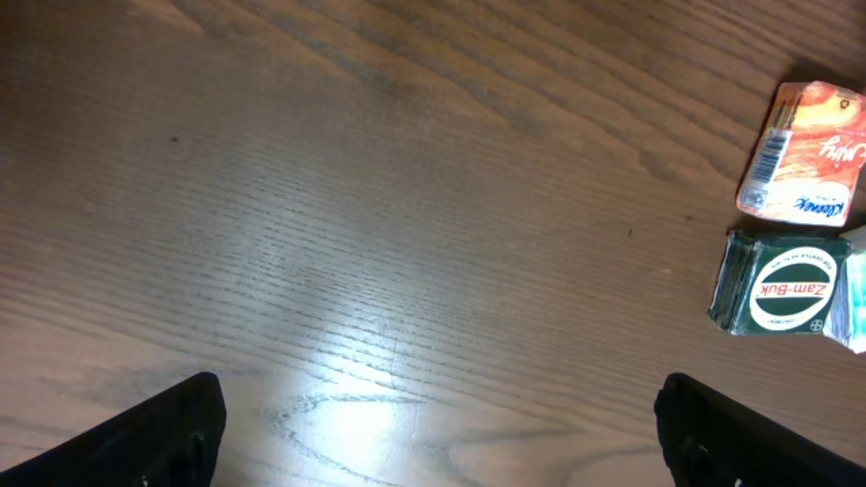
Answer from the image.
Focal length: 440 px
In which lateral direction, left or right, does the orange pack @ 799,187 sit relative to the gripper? The answer is right.
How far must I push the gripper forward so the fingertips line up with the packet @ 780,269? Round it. The packet @ 780,269 is 16 centimetres ahead.
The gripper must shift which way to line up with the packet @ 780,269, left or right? The answer is right.
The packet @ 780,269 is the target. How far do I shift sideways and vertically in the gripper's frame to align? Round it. It's 20 centimetres to the right and 6 centimetres down.
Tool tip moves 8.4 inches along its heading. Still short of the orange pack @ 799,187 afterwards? No
